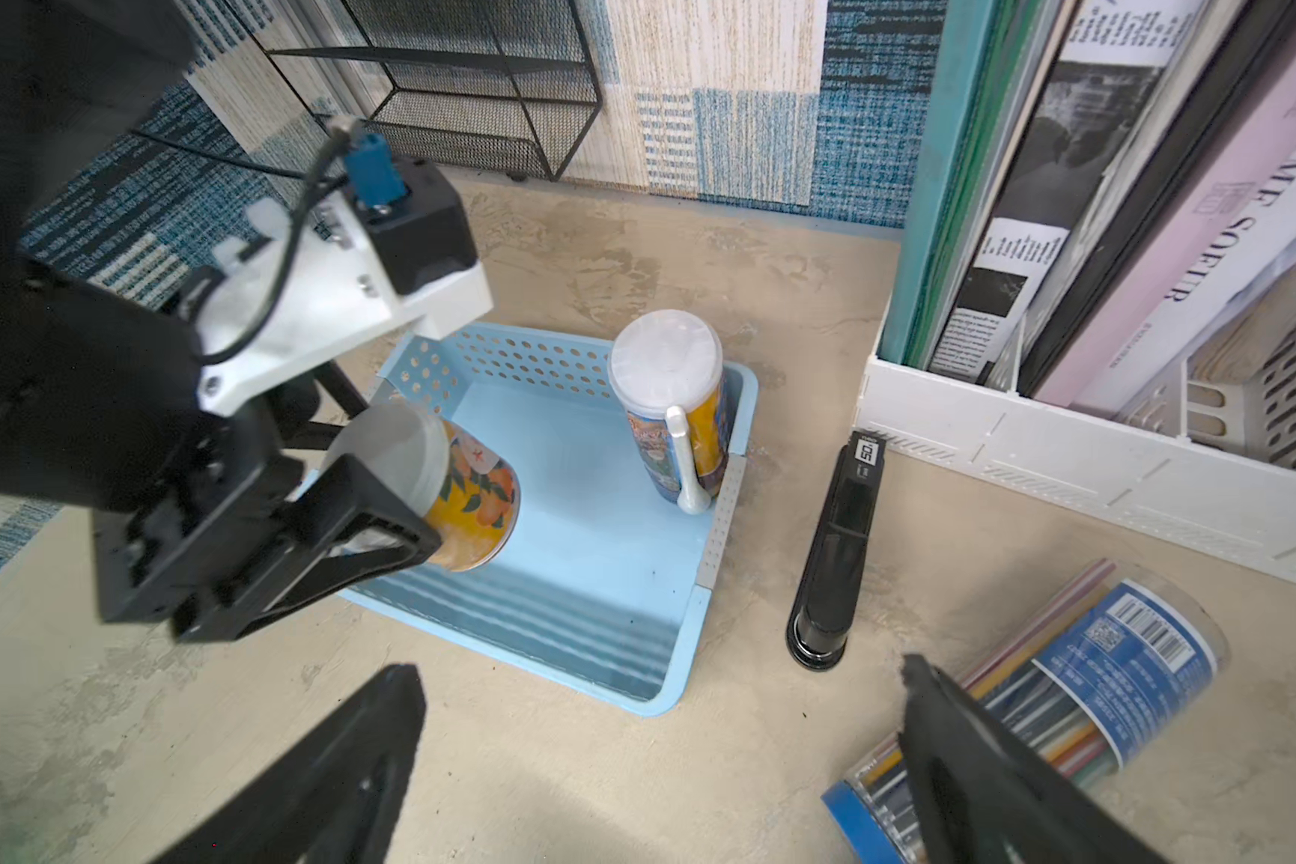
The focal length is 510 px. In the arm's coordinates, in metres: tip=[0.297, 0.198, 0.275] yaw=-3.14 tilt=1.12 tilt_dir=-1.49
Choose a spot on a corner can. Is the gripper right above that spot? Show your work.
Corner can: pixel (671, 410)
Going straight down, the gripper lands at: (727, 784)
Offset right in the picture ≈ -0.013 m
Offset up in the picture ≈ 0.147 m
Picture right, in the arm's axes = (cos(yaw), sin(yaw)) = (cos(-3.14), sin(-3.14)) = (-1.000, -0.002)
Picture up, in the arm's axes = (-sin(yaw), cos(yaw)) = (0.002, -1.000)
Move = offset right · picture right + offset up · picture up = -0.013 · (-1.000, -0.002) + 0.147 · (0.002, -1.000) = (0.013, -0.147) m
New position = tip + move = (0.297, 0.198) + (0.013, -0.147) = (0.310, 0.051) m
Length of the move = √(0.013² + (-0.147)²) = 0.148 m
Lined up (within 0.02 m)? 0.148 ≥ 0.02, so no
